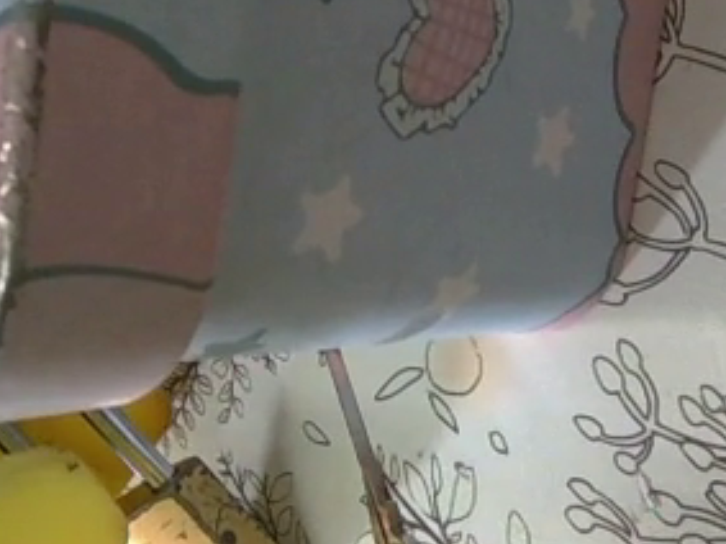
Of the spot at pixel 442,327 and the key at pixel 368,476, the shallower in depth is the spot at pixel 442,327.
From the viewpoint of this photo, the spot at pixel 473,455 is 13 centimeters away.
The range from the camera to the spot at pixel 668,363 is 11 centimeters.
